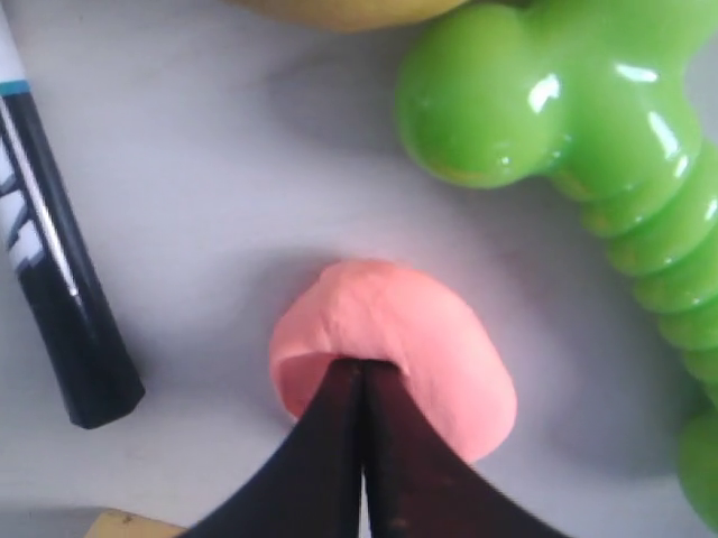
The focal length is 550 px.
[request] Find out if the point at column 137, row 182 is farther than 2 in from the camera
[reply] yes
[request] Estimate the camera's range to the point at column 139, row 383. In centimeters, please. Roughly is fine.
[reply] 14 cm or so.
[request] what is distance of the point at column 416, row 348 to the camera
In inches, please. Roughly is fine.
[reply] The depth is 4 in.
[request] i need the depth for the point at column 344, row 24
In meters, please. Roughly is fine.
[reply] About 0.08 m.
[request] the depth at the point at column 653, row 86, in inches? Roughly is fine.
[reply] The camera is 4 in from the point at column 653, row 86.
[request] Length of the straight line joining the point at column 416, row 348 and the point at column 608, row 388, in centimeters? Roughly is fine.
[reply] My estimate is 6 cm.
